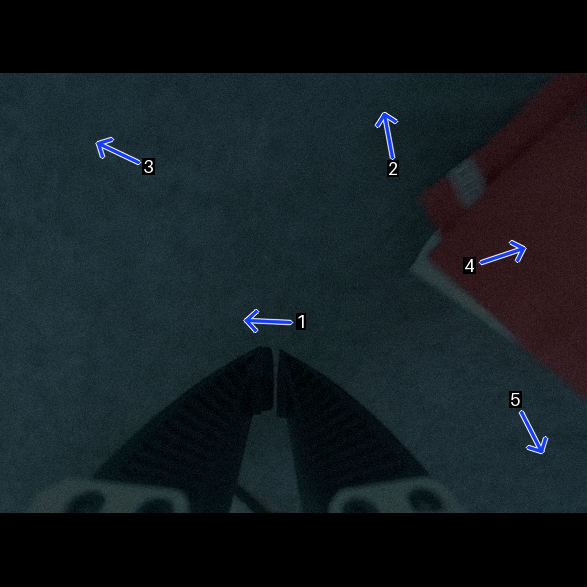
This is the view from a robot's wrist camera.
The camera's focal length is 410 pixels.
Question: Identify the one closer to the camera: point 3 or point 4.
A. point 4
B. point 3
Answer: A

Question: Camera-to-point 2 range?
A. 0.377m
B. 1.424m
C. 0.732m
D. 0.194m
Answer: D

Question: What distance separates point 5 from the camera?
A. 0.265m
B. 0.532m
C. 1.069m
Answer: A

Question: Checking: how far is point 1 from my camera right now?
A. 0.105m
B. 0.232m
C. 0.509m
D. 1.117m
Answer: B

